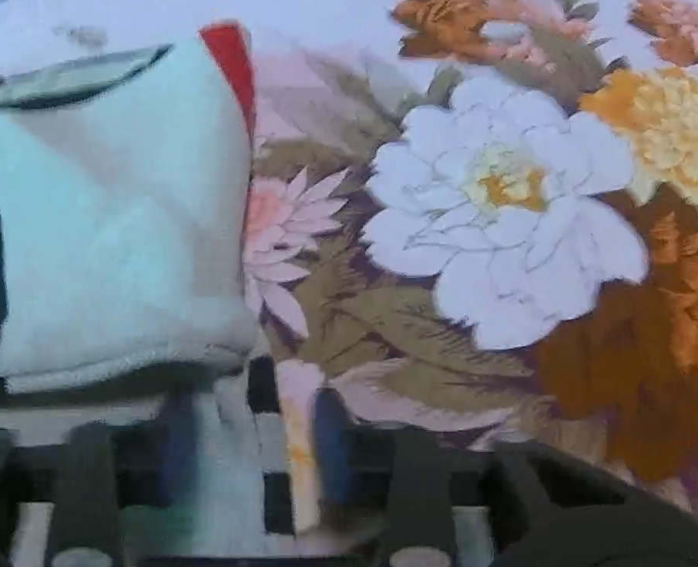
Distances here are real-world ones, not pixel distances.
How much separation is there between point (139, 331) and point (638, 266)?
18.0cm

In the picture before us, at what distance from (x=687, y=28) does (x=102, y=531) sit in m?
0.417

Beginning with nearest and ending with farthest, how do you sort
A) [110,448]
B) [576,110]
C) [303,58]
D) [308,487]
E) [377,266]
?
[110,448], [308,487], [377,266], [576,110], [303,58]

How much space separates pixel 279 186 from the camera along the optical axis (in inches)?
9.37

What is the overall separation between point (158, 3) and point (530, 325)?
1.103ft

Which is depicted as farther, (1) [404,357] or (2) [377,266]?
(2) [377,266]

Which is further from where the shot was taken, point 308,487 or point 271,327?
point 271,327

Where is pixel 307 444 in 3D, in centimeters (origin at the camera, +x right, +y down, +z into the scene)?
(-1.1, 4.7, 16.3)

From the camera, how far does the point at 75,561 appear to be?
53 millimetres

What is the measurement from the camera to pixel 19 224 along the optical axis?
0.673ft

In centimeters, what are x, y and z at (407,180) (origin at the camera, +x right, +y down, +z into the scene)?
(2.5, -4.2, 23.5)

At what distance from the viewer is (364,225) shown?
0.727 ft

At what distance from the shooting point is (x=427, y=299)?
0.197 meters

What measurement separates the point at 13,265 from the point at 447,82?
22.0cm

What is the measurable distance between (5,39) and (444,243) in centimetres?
36.5

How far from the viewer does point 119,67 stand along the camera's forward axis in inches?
11.43

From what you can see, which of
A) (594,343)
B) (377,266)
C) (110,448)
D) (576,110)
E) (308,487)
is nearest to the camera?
(110,448)

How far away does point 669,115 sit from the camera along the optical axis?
0.258m

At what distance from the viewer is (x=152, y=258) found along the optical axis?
0.613 ft

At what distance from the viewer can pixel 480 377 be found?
0.177m

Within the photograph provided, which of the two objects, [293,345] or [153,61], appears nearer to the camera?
[293,345]

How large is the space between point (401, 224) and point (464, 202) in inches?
1.12

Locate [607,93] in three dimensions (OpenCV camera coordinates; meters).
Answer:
(0.139, -0.097, 0.270)
